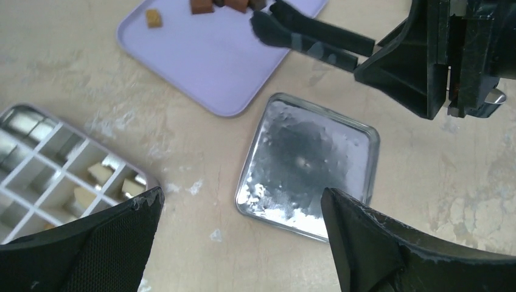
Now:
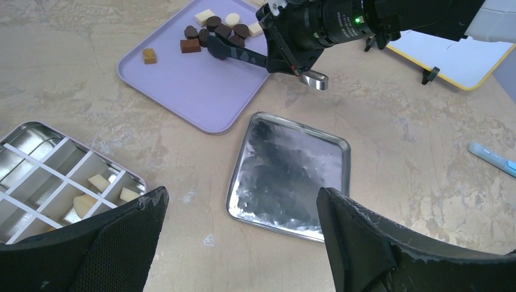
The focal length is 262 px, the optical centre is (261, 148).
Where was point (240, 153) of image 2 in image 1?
[254, 141]
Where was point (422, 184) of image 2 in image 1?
[457, 182]
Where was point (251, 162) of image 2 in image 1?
[265, 151]
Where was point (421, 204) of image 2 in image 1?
[452, 205]
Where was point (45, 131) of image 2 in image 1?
[38, 113]
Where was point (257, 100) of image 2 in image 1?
[277, 76]
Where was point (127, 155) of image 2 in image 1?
[130, 138]
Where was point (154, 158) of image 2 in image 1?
[160, 143]
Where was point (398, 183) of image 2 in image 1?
[430, 181]
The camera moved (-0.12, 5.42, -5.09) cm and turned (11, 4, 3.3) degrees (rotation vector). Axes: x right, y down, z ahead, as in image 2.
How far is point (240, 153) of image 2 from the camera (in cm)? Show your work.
In image 1: (254, 141)
Lens distortion: small
With the camera's turn undone = (254, 141) rotated by (-11, -4, -3.3) degrees = (236, 193)
Disparity in y = 193 - 153 = 40 px
Pixels from centre = 193 - 148 = 45 px
Depth = (focal length × move down - pixels from centre × move ahead) / disparity = (262 × 5.42 - 45 × (-5.09)) / 40 = (1420.04 - (-229.05)) / 40 = 1649.09 / 40 = 41.2 cm
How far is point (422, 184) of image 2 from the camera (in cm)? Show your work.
In image 1: (457, 182)
Lens distortion: small
With the camera's turn undone = (457, 182) rotated by (-11, -4, -3.3) degrees = (440, 221)
Disparity in y = 221 - 184 = 37 px
Pixels from centre = 221 - 148 = 73 px
Depth = (focal length × move down - pixels from centre × move ahead) / disparity = (262 × 5.42 - 73 × (-5.09)) / 37 = (1420.04 - (-371.57)) / 37 = 1791.61 / 37 = 48.4 cm
